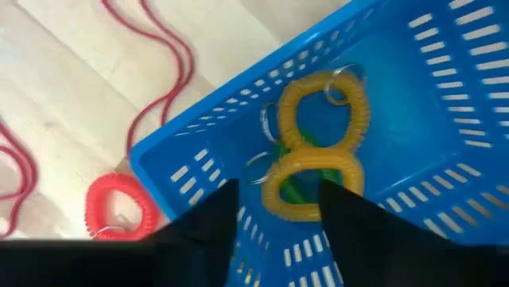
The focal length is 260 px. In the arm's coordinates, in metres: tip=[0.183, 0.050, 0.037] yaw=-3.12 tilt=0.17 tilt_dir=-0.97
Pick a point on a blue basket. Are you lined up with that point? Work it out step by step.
Blue basket: pixel (426, 46)
Going straight down, the gripper lands at: (280, 172)
Gap right in the picture ≈ 0.073 m
Gap up in the picture ≈ 0.062 m
Picture right, in the arm's axes = (cos(yaw), sin(yaw)) = (cos(-3.12), sin(-3.12)) = (-1.000, -0.022)
Picture up, in the arm's axes = (-sin(yaw), cos(yaw)) = (0.022, -1.000)
Move = gap right × picture right + gap up × picture up = 0.073 × (-1.000, -0.022) + 0.062 × (0.022, -1.000) = (-0.072, -0.064) m
Target = tip + move = (0.183, 0.050) + (-0.072, -0.064) = (0.111, -0.014) m
Length of the move = √((-0.072)² + (-0.064)²) = 0.096 m
Lined up (within 0.02 m)? 0.096 ≥ 0.02, so no
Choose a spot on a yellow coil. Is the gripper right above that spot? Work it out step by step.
Yellow coil: pixel (308, 158)
Going straight down, the gripper lands at: (280, 172)
Gap right in the picture ≈ 0.013 m
Gap up in the picture ≈ 0.008 m
Picture right, in the arm's axes = (cos(yaw), sin(yaw)) = (cos(-3.12), sin(-3.12)) = (-1.000, -0.022)
Picture up, in the arm's axes = (-sin(yaw), cos(yaw)) = (0.022, -1.000)
Move = gap right × picture right + gap up × picture up = 0.013 × (-1.000, -0.022) + 0.008 × (0.022, -1.000) = (-0.013, -0.008) m
Target = tip + move = (0.183, 0.050) + (-0.013, -0.008) = (0.170, 0.042) m
Length of the move = √((-0.013)² + (-0.008)²) = 0.015 m
Lined up (within 0.02 m)? 0.015 < 0.02, so yes
